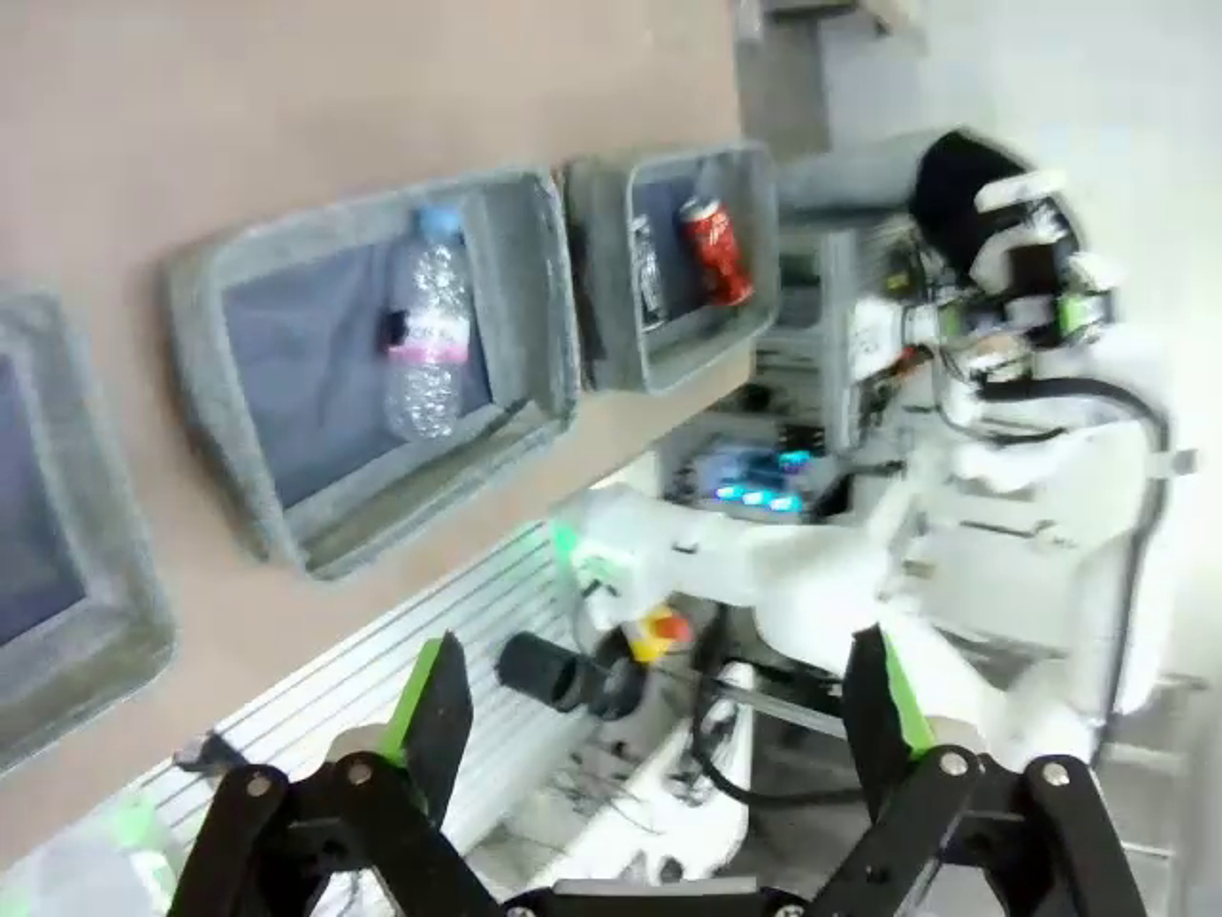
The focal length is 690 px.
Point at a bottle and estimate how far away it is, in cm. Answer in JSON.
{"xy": [430, 277], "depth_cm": 47.1}
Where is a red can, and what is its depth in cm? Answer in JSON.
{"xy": [707, 220], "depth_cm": 73.6}
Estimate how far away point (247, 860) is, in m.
0.075
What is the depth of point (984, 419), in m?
1.664
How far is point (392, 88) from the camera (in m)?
0.445
